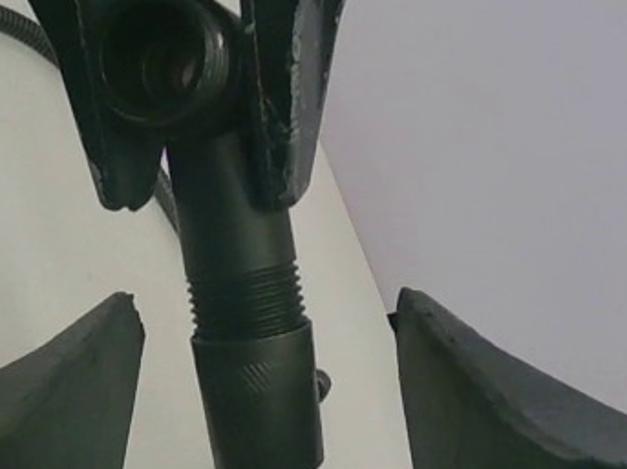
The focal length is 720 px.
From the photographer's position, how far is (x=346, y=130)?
2.511 ft

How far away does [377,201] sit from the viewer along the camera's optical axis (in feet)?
2.46

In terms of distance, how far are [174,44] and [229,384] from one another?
0.06 meters

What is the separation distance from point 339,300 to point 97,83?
0.54 metres

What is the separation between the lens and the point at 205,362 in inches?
4.95

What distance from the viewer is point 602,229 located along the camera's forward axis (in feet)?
2.12

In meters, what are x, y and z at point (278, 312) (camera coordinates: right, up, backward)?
(-0.006, -0.014, -0.126)

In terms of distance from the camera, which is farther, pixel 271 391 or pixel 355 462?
pixel 355 462

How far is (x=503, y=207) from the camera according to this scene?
2.257 ft

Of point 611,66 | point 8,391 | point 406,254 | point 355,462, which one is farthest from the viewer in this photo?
point 406,254

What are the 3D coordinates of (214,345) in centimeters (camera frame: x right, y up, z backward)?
(-1.7, -1.9, -12.4)

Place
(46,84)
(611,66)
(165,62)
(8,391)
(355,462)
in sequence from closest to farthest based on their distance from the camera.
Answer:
(8,391), (165,62), (46,84), (355,462), (611,66)

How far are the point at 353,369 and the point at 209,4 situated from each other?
52.7 centimetres

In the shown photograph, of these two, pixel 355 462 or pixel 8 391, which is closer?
pixel 8 391

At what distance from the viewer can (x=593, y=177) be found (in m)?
0.65

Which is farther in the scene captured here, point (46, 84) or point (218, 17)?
point (46, 84)

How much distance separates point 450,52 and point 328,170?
0.17 meters

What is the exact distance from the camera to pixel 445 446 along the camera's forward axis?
0.11 meters

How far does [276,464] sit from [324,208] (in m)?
0.59

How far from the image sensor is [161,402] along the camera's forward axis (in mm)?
396

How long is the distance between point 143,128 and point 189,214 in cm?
1.8

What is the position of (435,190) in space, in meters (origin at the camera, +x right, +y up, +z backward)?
(0.121, 0.044, -0.719)

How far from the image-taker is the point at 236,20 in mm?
112
